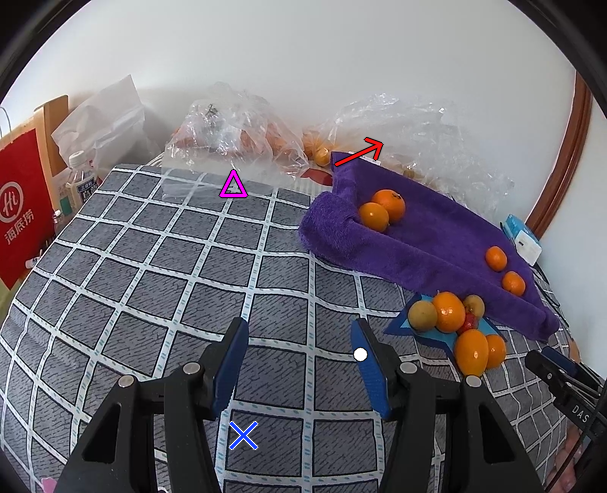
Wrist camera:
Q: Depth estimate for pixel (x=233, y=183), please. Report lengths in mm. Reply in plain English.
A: Estimated at 235 mm.
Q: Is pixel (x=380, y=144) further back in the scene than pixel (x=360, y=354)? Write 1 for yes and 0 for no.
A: 1
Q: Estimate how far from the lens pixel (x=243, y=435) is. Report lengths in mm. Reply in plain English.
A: 91 mm from the camera.
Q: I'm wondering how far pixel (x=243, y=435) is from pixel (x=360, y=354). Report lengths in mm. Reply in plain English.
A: approx 72 mm
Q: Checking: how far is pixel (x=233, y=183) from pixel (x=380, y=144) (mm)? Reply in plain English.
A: It comes to 286 mm.
